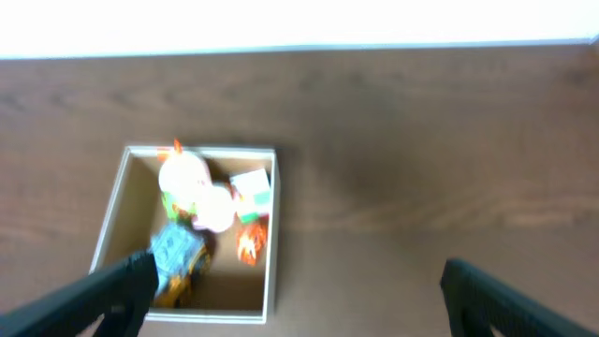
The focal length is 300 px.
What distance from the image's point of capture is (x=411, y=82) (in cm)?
53.7

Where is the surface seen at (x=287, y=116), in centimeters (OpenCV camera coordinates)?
(-1.5, -8.5, 51.1)

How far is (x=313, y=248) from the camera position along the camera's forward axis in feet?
1.372

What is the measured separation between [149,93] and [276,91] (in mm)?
226

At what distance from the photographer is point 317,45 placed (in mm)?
558

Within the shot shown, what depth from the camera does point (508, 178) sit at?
1.503ft

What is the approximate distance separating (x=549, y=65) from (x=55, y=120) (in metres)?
0.882

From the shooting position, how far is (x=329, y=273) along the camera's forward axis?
0.404 meters

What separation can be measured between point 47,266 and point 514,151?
70.9cm

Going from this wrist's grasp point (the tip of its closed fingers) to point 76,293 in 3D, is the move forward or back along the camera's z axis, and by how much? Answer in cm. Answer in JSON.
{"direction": "back", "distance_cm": 2.6}

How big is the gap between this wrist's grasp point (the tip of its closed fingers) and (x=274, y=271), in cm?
30.0

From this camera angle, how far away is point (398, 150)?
481 millimetres

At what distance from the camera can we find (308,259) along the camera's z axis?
412mm

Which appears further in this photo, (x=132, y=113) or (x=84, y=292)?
(x=132, y=113)

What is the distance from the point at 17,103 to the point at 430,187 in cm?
71.1

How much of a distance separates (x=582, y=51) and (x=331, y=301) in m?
0.649

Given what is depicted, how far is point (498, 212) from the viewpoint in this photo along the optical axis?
436 mm

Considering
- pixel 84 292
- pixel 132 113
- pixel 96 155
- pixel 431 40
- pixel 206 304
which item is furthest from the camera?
pixel 431 40

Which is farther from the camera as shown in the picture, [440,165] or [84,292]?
[440,165]

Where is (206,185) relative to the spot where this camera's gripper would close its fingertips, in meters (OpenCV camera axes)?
(-0.105, -0.013, 0.260)

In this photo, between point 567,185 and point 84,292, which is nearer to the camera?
point 84,292

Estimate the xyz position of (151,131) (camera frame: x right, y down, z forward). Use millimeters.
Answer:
(-241, -59, 501)

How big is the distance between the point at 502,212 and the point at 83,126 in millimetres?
673

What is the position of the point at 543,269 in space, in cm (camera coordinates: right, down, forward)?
(33.0, 13.6, 40.2)

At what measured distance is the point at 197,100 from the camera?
0.527m

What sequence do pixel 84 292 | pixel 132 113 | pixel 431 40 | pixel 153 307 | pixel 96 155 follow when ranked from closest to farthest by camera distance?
pixel 84 292, pixel 153 307, pixel 96 155, pixel 132 113, pixel 431 40

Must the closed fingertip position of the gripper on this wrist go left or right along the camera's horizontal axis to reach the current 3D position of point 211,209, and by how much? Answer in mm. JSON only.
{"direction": "left", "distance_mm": 100}
